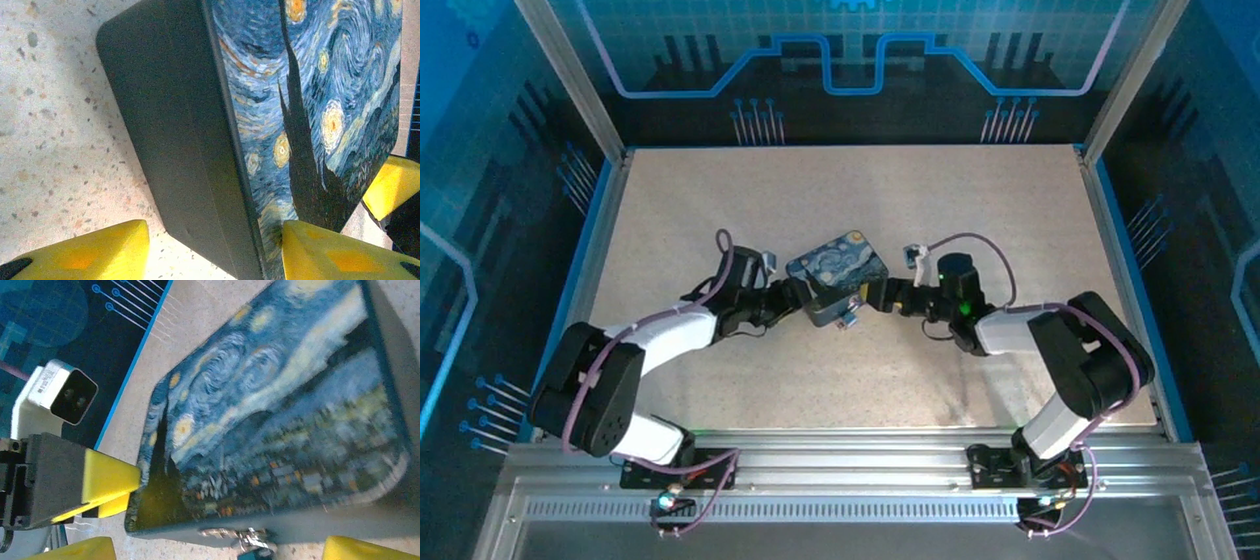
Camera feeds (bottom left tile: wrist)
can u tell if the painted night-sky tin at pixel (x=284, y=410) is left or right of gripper right
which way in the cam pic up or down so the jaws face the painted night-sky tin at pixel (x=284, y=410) up
